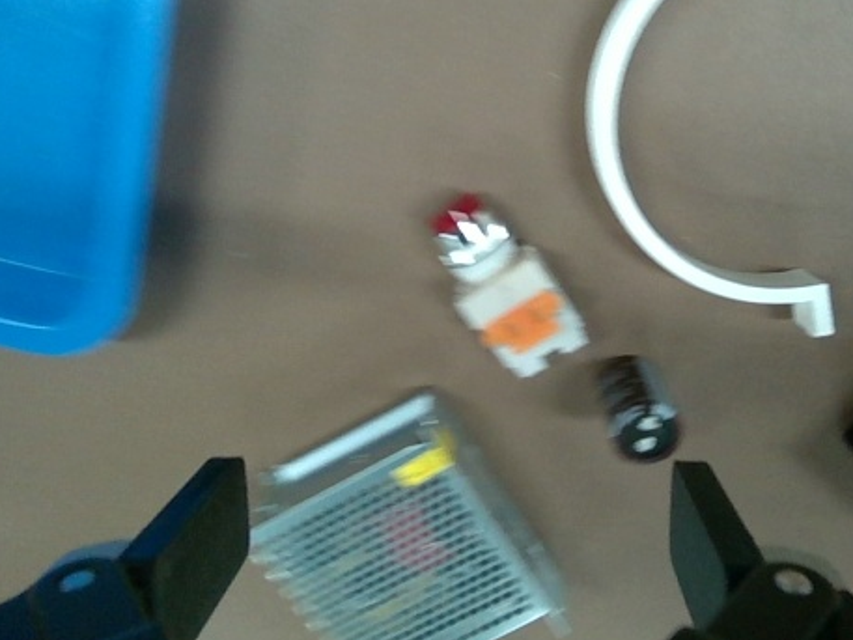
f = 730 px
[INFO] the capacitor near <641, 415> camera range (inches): 11.6
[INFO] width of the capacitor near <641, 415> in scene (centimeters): 2.7
